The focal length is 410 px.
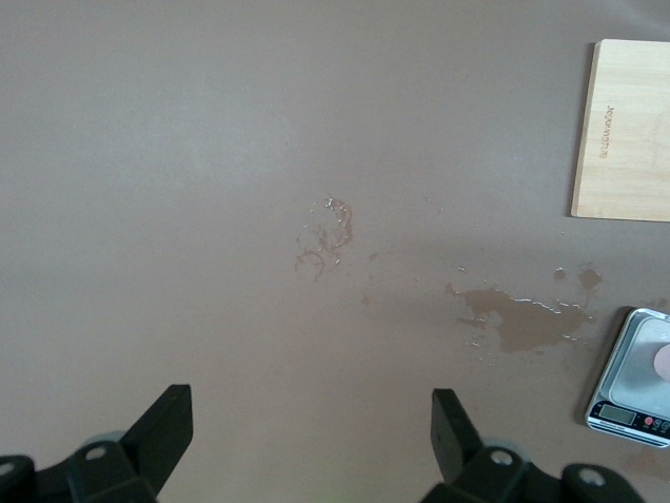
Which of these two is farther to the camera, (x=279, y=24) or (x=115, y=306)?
(x=115, y=306)

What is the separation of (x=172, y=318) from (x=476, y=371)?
0.48m

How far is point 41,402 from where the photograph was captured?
64.2 centimetres

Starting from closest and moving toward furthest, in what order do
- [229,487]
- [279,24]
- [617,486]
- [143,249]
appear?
[617,486] < [279,24] < [143,249] < [229,487]

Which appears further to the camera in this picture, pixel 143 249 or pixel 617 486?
pixel 143 249

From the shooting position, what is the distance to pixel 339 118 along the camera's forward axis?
0.58 meters

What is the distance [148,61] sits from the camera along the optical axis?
1.856 feet

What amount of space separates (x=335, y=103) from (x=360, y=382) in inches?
16.47

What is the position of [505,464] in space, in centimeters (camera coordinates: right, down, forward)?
(4.2, 5.3, 10.0)

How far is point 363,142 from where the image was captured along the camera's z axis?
0.58 m

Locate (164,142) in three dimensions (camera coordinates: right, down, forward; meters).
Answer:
(-0.242, -0.154, 0.582)

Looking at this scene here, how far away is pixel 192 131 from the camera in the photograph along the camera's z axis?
580 millimetres

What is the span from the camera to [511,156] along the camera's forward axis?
584 millimetres

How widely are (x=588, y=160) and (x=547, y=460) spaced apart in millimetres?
478

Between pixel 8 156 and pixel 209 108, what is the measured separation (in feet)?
0.98

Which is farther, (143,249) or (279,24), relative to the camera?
(143,249)

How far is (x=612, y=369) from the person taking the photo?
23.65 inches

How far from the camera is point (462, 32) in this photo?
558 millimetres

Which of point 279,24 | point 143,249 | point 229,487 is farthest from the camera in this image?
point 229,487

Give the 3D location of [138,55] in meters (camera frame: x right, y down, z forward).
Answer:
(-0.271, -0.271, 0.564)

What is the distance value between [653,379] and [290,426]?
0.55 m

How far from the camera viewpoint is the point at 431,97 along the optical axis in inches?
22.50

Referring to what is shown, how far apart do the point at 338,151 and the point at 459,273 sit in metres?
0.25
